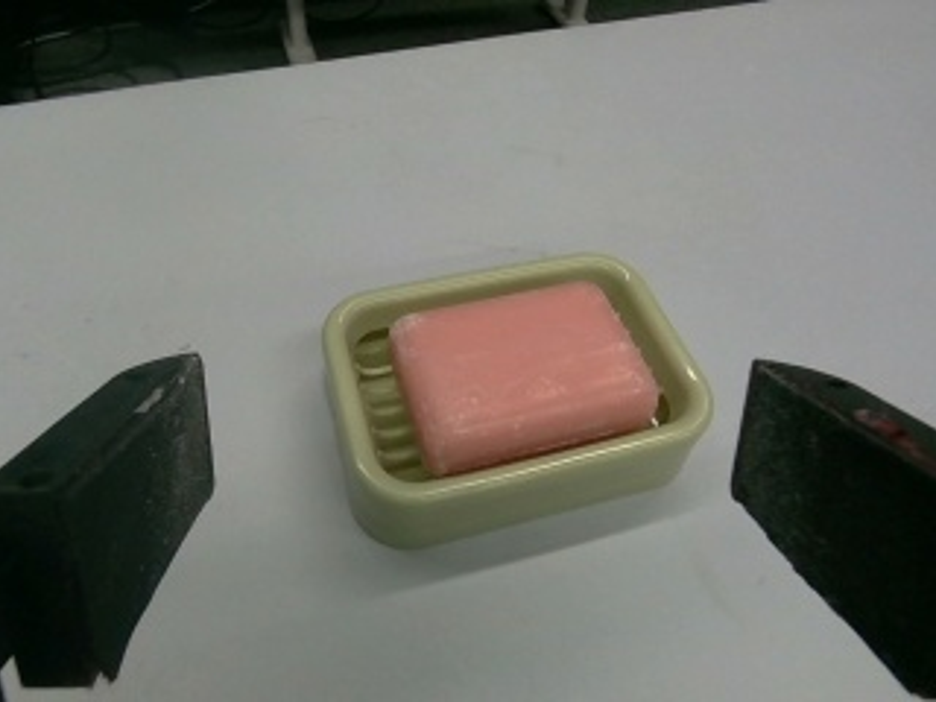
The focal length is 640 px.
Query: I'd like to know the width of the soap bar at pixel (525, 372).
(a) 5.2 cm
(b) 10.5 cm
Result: (a)
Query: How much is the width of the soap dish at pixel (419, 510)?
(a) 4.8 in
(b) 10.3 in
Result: (a)
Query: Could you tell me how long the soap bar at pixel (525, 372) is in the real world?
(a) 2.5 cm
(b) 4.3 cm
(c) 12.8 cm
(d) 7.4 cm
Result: (d)
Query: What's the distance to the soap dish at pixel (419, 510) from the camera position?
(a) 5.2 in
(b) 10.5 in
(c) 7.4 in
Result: (c)
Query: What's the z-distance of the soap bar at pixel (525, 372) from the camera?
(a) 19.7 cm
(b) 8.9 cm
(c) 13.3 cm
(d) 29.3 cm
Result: (a)
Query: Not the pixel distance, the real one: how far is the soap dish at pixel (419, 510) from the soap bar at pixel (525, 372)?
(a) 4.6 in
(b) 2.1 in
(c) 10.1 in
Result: (b)
